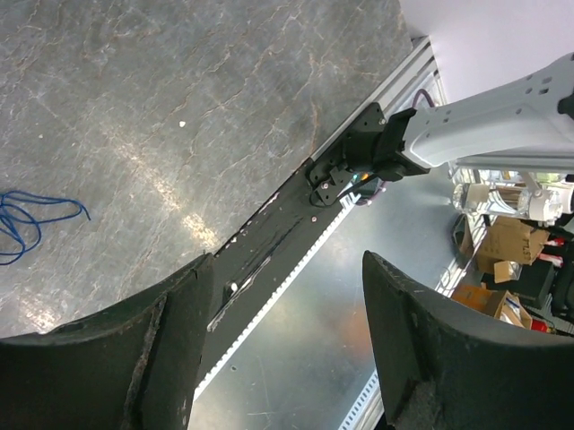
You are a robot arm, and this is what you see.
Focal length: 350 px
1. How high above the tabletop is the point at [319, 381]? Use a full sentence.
Measured up from the tabletop, the point at [319, 381] is at 0.0 centimetres.
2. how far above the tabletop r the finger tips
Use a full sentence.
The fingertips are 28.6 centimetres off the tabletop.
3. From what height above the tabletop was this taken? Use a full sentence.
The lens's height over the tabletop is 39.8 centimetres.
